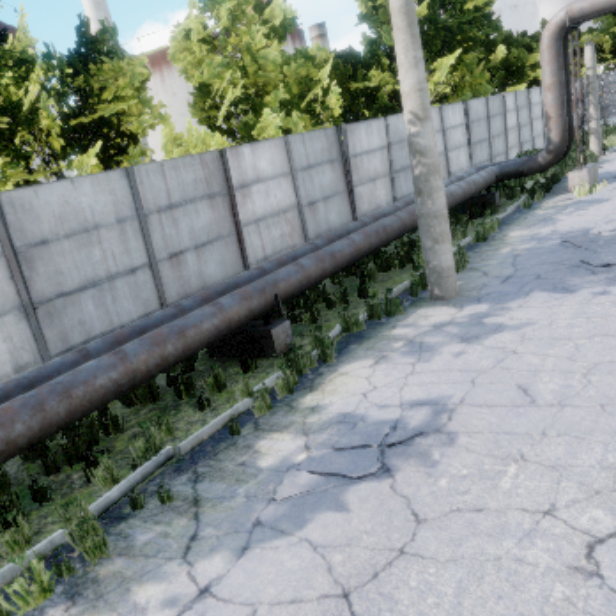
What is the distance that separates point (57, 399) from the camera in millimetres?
6041

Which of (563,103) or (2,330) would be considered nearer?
(2,330)

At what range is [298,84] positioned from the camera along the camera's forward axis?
840 inches

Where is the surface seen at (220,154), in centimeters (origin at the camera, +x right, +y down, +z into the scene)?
(-206, -344, 1300)

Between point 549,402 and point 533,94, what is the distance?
3557 centimetres

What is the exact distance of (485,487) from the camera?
16.5 ft

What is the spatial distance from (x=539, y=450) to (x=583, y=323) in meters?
3.52

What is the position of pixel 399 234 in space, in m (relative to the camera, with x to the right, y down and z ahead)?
(2.00, -1.65, 13.89)

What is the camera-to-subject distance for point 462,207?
20.6m

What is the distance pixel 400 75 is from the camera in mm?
10118

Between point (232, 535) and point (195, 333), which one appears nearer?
point (232, 535)

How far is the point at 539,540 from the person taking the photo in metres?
4.30

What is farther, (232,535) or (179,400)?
(179,400)

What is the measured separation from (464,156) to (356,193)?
35.0 feet

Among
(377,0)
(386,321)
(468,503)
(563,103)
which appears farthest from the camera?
(377,0)

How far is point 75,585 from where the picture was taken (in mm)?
4543

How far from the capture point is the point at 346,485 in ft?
17.8

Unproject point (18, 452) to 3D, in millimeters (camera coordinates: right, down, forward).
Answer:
(-3143, 1566, 5635)

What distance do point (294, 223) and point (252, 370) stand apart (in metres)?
7.36

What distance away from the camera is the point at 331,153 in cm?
1750

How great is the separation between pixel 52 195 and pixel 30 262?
1244 mm

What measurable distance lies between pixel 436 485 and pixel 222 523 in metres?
1.97

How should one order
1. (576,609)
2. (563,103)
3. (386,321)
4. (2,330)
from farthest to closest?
(563,103) > (386,321) > (2,330) > (576,609)
